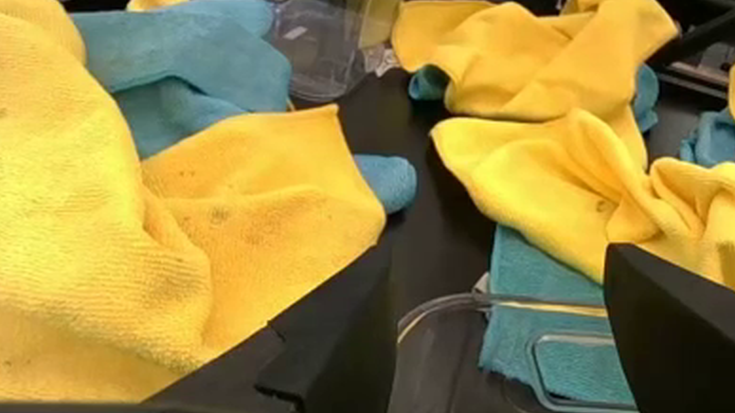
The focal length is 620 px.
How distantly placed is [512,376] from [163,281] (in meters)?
0.16

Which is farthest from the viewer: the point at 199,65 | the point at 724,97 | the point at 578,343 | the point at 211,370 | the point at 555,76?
the point at 724,97

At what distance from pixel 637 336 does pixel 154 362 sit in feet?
0.62

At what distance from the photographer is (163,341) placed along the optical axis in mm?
230

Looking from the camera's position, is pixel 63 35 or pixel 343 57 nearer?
pixel 63 35

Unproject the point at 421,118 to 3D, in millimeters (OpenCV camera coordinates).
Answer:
(45, -72, 500)

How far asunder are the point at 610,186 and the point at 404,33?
0.27 metres

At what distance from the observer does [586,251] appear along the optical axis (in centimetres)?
35.4

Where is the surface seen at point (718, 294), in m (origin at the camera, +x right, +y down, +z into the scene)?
(0.047, 0.012, 0.078)

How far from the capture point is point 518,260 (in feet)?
1.15

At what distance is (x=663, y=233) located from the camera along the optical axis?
32.6 centimetres

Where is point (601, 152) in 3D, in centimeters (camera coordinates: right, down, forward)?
(15.4, -3.5, 38.6)

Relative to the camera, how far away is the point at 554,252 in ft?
1.17

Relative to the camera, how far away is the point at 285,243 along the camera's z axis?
29.7 centimetres

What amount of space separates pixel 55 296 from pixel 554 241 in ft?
0.83

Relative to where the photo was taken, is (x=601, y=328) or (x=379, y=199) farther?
(x=379, y=199)

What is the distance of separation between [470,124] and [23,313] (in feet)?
1.03

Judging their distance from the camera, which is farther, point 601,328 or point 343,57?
point 343,57

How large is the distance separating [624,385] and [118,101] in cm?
30.1

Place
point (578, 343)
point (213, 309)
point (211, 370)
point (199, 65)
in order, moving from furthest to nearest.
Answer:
point (199, 65) → point (578, 343) → point (213, 309) → point (211, 370)

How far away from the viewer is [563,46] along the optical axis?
48.1cm

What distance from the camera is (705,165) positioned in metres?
0.45

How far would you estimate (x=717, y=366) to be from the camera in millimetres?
67
